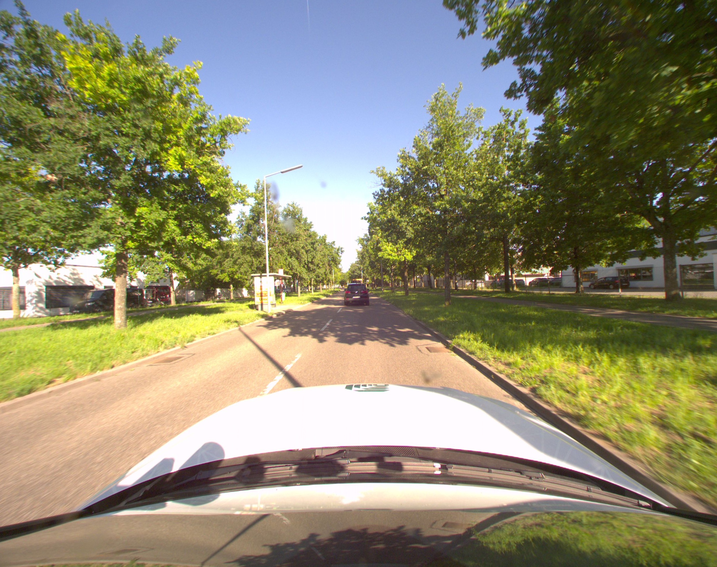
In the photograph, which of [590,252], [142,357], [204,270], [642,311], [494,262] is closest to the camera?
[142,357]

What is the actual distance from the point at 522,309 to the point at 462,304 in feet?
11.5

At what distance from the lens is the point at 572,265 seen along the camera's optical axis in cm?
1994

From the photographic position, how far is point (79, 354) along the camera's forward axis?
585 cm

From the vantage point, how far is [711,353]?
12.8ft

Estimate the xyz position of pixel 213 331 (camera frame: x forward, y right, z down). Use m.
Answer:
(9.41, -5.25, 1.70)

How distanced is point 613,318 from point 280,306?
20942mm

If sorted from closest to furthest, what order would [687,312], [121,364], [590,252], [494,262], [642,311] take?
[121,364] → [687,312] → [642,311] → [590,252] → [494,262]

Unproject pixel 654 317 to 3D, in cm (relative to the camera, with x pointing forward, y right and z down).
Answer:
(818, 886, 109)

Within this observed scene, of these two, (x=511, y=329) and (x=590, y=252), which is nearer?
(x=511, y=329)

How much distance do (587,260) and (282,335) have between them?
20.9 metres

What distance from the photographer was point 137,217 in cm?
882

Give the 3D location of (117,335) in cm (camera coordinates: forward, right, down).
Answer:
(835, -767, 164)

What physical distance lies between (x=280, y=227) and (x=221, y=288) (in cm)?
2540

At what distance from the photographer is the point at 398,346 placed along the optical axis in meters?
6.59

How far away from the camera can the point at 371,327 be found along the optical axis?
31.3 feet

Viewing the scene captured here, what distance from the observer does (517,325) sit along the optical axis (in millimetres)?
8481

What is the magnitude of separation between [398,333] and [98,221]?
986 cm

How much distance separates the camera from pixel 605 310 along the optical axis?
34.0 ft

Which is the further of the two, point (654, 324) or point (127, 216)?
point (127, 216)

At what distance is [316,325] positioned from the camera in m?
10.6

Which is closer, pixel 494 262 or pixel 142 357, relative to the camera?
pixel 142 357

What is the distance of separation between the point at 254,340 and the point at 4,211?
21.7 ft
